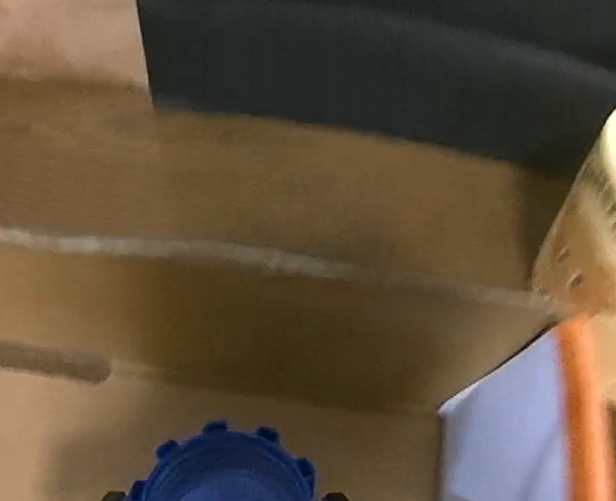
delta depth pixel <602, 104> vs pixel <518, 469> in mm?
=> 104 mm
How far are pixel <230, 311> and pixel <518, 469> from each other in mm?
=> 87 mm
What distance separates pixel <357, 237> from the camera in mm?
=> 237 mm
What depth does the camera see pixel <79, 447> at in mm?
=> 169 mm
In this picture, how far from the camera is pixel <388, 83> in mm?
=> 256 mm
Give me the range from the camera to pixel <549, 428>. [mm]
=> 124 mm
